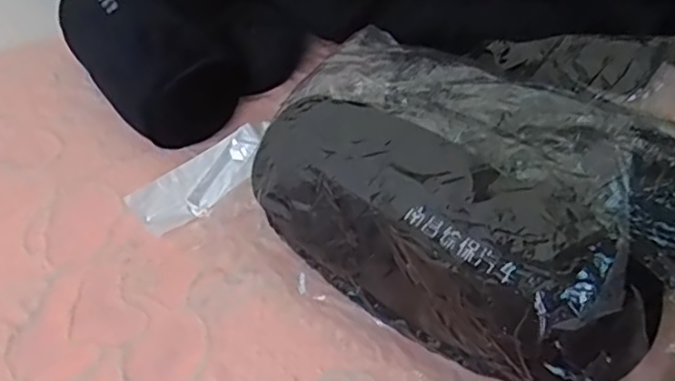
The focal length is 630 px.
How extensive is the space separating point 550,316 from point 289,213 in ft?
0.69

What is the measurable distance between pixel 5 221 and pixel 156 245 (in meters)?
0.14

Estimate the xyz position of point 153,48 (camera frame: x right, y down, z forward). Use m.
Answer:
(-0.176, -0.136, 0.619)

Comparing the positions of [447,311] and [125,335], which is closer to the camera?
[447,311]

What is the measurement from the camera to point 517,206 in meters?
0.37

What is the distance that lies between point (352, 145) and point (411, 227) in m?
0.08

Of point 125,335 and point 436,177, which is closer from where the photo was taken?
point 436,177

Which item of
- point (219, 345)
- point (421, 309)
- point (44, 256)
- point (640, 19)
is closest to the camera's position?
point (421, 309)

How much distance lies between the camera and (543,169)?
18.37 inches

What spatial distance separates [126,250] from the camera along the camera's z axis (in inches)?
20.80

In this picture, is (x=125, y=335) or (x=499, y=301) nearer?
(x=499, y=301)

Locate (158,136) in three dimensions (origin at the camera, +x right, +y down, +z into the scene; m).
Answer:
(-0.173, -0.052, 0.626)

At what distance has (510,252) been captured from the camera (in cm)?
36.4

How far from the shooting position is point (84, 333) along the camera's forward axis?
46.6 cm

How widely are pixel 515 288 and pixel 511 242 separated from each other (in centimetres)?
2.7

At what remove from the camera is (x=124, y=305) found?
0.49m

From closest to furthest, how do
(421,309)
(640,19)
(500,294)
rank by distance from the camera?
(500,294)
(421,309)
(640,19)

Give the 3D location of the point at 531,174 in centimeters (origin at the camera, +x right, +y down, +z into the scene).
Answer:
(15.0, -1.3, 47.7)

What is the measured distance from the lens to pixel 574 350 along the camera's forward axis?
337 mm

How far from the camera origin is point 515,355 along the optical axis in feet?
1.19

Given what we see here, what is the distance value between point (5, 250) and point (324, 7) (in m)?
0.42

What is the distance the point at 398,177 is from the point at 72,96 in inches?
18.02

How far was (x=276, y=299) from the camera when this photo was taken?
485mm
